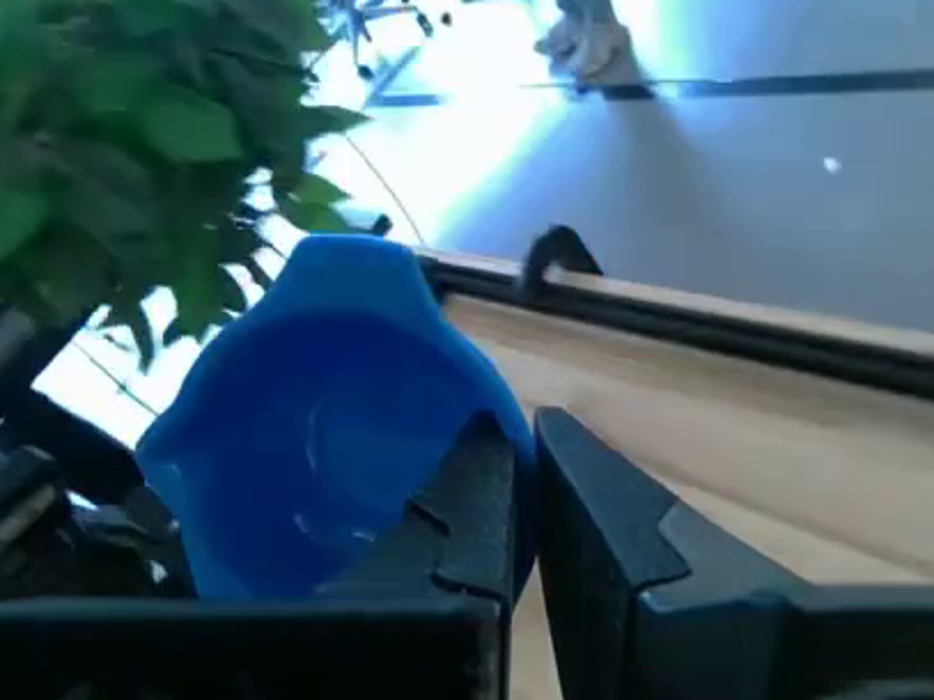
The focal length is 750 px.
the blue cup seen at column 338, row 384 along-axis offset from the fingertips:
1.1 cm.
the blue cup seen at column 338, row 384 sideways distance from gripper:
Left by 2.9 cm.
